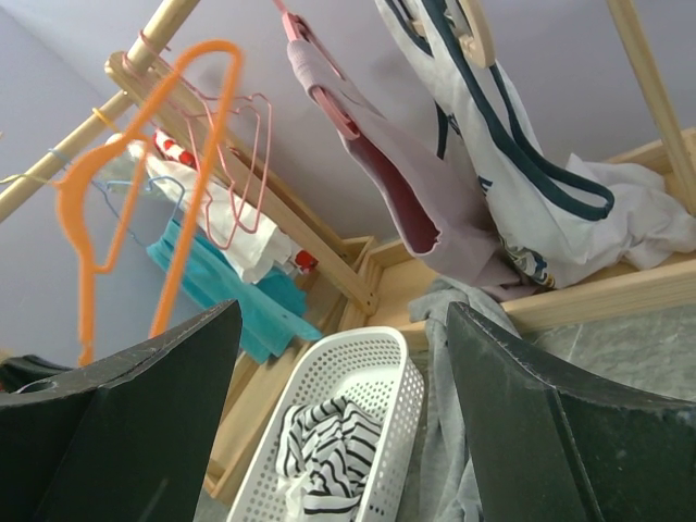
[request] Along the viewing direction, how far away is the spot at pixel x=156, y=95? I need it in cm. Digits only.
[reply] 57.8
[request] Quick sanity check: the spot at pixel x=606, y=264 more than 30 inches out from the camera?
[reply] Nope.
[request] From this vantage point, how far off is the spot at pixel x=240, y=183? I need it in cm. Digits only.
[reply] 65.5
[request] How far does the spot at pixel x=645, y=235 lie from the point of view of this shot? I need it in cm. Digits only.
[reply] 50.5
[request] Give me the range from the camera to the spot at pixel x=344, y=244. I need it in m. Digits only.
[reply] 0.991
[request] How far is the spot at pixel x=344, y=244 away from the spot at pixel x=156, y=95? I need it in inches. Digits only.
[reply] 20.3
